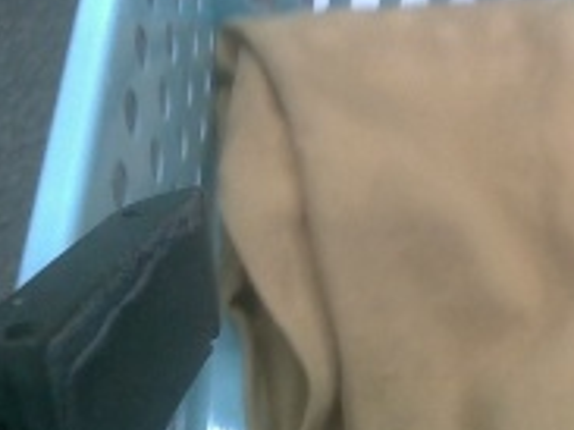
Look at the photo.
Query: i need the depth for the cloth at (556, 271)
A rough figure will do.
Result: About 6 inches
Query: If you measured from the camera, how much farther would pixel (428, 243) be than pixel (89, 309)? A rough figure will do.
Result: About 4 inches
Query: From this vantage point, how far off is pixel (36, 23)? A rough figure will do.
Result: About 45 inches
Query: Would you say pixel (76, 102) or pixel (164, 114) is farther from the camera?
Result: Pixel (164, 114)
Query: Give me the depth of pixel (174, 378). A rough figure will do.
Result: About 3 inches
